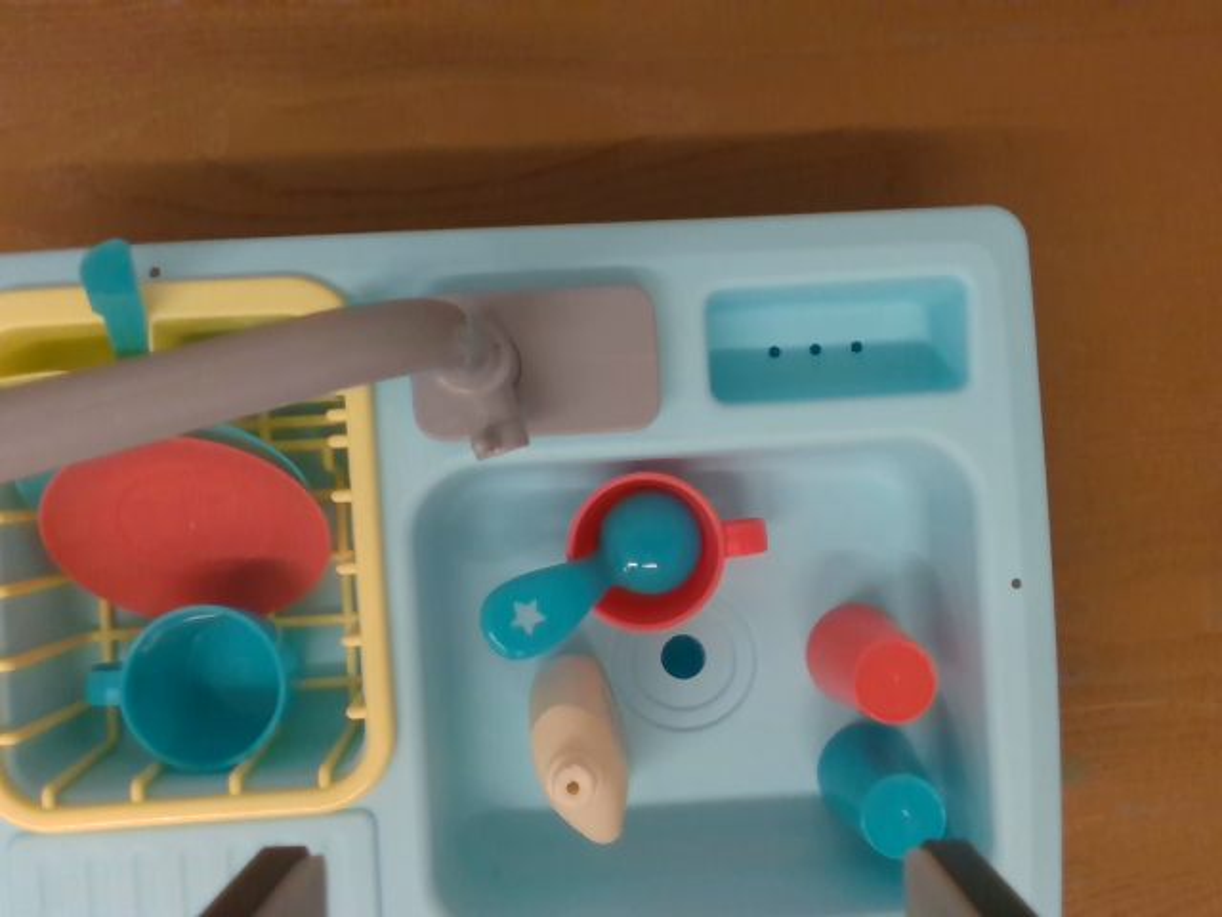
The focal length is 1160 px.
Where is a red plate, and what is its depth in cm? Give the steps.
Location: (163, 526)
Edge pixels: (41, 531), (327, 521)
Size in pixels = √((327 − 41)² + (531 − 521)²) = 286 px
True size ≈ 9.8 cm
Distance from the camera = focal length × true size / size in pixels = 1160 × 9.8 / 286 = 39.7 cm
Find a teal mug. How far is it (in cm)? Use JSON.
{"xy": [201, 688], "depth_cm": 45.6}
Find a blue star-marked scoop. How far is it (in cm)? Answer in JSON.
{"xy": [646, 554], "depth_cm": 44.5}
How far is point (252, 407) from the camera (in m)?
0.241
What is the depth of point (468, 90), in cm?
51.0
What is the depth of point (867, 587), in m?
0.473
